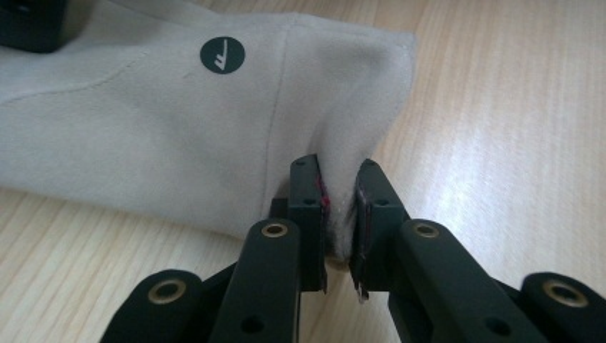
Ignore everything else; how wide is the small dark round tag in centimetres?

About 2.0 centimeters

